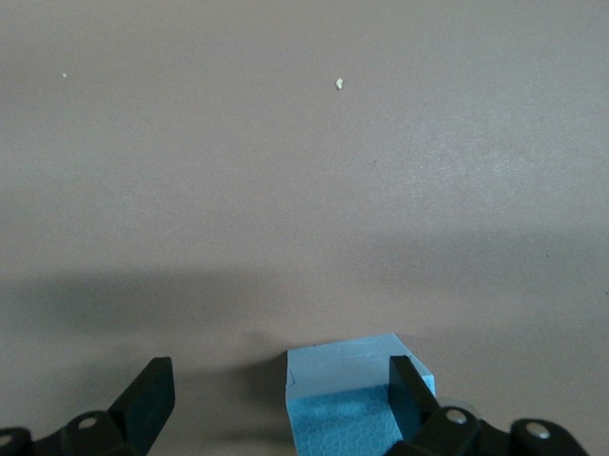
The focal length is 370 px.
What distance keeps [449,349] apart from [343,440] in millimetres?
85

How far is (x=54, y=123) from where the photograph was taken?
0.616 feet

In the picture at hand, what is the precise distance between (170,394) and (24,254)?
114mm

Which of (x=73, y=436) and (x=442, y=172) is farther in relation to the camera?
(x=442, y=172)

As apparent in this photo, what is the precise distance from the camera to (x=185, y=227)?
194mm

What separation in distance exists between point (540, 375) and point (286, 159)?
184mm

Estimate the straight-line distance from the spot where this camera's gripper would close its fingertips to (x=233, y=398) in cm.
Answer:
5.0

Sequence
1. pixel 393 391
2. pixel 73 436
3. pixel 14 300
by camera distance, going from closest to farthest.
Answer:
pixel 73 436
pixel 393 391
pixel 14 300

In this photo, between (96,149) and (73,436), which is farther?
(96,149)

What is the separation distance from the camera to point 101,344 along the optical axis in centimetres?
19.1

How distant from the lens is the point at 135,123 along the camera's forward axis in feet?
0.63

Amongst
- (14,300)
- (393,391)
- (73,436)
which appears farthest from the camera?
(14,300)

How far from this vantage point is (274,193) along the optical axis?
0.641 ft

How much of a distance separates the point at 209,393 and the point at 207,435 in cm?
2.2

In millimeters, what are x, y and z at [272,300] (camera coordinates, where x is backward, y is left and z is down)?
(-196, 18, 38)

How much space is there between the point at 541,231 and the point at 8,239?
0.929 ft

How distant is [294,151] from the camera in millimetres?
196

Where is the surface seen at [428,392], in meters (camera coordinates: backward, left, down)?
(-0.118, -0.039, 0.053)

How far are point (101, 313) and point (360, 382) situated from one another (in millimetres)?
136

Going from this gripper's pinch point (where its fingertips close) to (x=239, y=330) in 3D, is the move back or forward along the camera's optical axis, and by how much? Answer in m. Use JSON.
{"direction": "forward", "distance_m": 0.031}

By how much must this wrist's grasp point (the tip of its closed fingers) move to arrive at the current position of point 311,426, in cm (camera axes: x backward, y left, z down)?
(1.7, -1.3, 2.0)

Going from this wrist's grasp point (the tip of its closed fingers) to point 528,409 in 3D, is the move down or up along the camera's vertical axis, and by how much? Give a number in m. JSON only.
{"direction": "down", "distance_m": 0.041}

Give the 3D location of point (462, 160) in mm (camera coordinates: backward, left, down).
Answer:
(-199, -85, -38)

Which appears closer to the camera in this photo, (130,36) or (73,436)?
(73,436)

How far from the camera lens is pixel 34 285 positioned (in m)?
0.19

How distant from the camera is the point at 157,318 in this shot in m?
0.19

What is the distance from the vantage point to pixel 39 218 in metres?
0.19
